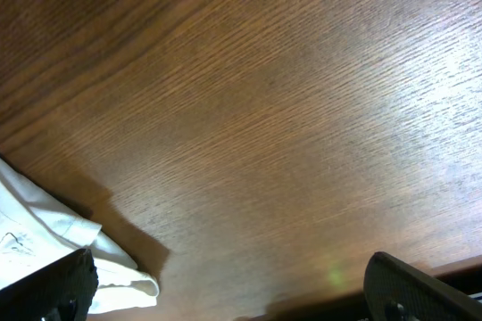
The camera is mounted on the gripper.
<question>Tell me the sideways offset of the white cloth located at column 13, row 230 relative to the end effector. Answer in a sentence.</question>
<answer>I'd say 17.5 cm left.</answer>
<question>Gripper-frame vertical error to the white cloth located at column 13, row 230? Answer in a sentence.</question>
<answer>Move 7.7 cm down.</answer>
